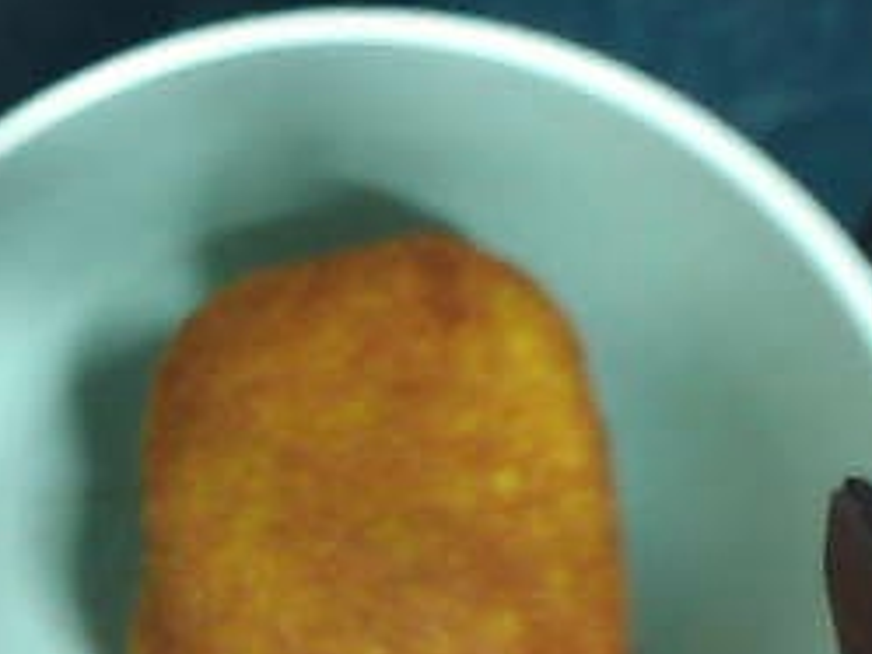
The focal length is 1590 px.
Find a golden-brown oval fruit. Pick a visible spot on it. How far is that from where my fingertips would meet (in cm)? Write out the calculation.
Where the fingertips would meet: at (403, 533), depth ≈ 12.3 cm
Golden-brown oval fruit: at (376, 568), depth ≈ 16.0 cm
Ahead = object depth - fingertip depth = 16.0 - 12.3 = 3.7 cm
Right of the fingertips ≈ -0.2 cm
Down from the fingertips ≈ 1.2 cm
Total distance = √(ahead² + right² + down²) = √(3.7² + (-0.2)² + 1.2²) = 3.9 cm
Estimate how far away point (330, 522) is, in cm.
16.2
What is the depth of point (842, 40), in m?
0.228
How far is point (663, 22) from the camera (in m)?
0.226
